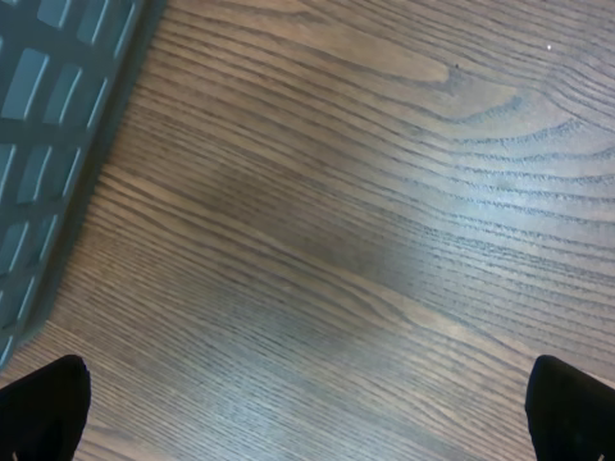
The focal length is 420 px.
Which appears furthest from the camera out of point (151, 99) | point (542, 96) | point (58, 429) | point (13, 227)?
point (151, 99)

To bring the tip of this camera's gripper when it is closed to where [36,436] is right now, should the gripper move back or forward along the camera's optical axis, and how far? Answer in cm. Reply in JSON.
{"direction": "back", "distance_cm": 1.9}

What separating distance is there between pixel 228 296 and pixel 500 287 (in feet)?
0.511

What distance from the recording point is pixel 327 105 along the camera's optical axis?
231 mm

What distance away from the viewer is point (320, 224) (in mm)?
239

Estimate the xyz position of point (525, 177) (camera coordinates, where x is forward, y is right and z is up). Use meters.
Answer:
(0.223, 0.117, 0.028)

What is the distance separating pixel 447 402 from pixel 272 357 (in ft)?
0.348

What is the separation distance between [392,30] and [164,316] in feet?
0.697

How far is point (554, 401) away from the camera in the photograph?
0.076 metres

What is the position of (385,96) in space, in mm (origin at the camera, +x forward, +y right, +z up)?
(226, 42, 73)

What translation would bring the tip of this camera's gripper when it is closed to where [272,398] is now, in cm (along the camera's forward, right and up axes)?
(16.0, -1.9, -7.0)

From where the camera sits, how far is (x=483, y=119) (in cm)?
22.2

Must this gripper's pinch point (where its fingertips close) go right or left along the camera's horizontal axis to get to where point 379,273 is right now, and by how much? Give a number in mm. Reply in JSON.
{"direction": "right", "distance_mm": 43}

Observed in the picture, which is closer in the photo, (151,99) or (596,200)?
(596,200)

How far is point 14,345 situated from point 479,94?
0.986ft

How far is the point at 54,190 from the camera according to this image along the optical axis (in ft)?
0.683

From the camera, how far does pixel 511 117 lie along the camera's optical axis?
0.722 feet

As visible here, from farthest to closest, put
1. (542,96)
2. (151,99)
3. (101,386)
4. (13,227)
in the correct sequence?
(101,386)
(151,99)
(542,96)
(13,227)

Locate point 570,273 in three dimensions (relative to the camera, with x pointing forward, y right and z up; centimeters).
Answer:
(22.6, 14.3, -2.3)

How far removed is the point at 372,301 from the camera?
0.240 meters

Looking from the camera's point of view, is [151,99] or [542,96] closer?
[542,96]

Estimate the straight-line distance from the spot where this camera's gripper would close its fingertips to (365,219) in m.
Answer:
0.150

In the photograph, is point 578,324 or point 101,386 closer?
point 578,324

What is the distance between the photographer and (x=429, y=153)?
0.227m

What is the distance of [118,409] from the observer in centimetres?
27.0

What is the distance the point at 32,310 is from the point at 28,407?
0.210 m
